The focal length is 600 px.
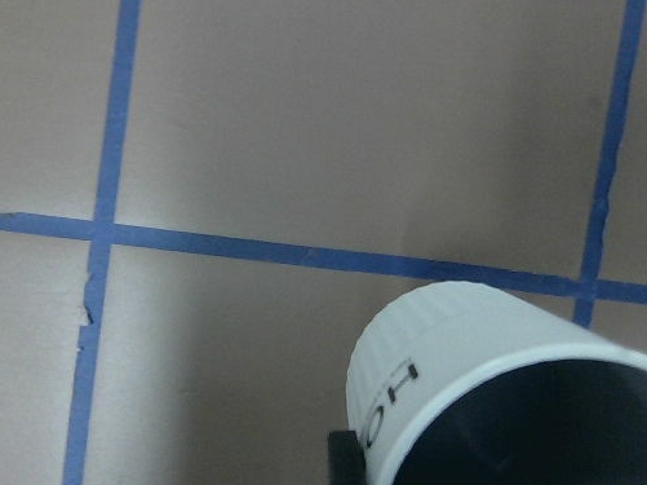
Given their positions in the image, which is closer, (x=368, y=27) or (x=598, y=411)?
(x=598, y=411)

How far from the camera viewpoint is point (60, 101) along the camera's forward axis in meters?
0.282

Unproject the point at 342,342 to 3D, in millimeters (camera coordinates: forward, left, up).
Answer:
(295, -10, -49)

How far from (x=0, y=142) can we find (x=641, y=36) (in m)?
0.312

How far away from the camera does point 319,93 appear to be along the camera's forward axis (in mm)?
289

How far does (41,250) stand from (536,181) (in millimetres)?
242

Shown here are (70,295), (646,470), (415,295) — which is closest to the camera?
(646,470)

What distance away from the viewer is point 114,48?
282 mm

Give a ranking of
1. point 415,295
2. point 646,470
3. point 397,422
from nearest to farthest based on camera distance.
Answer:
point 397,422 < point 646,470 < point 415,295

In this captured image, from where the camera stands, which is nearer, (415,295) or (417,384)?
(417,384)

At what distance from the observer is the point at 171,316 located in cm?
29.0

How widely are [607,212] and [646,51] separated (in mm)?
81

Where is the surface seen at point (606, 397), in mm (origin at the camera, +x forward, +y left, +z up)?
(166, -78, -43)

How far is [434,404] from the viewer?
123mm

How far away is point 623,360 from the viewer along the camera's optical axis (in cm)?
12.8

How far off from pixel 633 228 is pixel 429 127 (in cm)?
11.4

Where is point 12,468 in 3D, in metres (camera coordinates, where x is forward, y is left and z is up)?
(0.289, 0.153, -0.111)

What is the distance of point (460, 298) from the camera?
0.190m

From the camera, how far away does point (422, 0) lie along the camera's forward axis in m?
0.289

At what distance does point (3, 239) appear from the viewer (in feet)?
0.932

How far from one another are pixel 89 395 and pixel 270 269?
0.108m

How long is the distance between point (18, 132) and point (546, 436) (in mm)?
261
